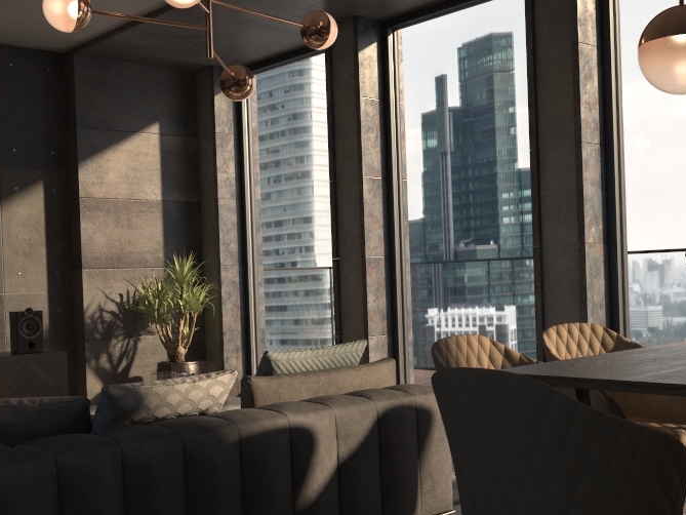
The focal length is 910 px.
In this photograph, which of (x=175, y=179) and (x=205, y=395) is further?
(x=175, y=179)

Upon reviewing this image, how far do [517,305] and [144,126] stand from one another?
3870 millimetres

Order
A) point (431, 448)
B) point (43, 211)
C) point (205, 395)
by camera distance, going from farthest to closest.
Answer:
point (43, 211), point (431, 448), point (205, 395)

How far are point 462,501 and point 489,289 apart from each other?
4278 millimetres

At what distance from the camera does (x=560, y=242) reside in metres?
5.54

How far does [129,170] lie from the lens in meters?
8.02

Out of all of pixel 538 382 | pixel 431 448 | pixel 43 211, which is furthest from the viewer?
pixel 43 211

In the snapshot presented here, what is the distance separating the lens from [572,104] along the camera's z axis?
547 cm

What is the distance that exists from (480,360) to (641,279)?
2.68 metres

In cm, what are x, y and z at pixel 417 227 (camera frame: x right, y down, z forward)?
(56, -23, 680)

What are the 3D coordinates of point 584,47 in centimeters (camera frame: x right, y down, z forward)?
(145, -126, 544)

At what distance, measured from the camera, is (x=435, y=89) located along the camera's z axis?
6655mm

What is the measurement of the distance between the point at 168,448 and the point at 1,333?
5122mm

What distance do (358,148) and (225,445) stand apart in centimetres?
420

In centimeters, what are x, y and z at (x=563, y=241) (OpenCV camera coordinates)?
(135, -10, 552)

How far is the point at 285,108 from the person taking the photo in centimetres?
797

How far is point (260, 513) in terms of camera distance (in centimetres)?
299

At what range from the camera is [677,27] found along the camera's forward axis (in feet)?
7.79

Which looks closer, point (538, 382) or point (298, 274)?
point (538, 382)

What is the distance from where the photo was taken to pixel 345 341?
7021 mm

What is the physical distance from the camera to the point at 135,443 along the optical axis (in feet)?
8.98

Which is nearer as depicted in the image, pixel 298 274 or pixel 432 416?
pixel 432 416

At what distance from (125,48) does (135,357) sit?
103 inches
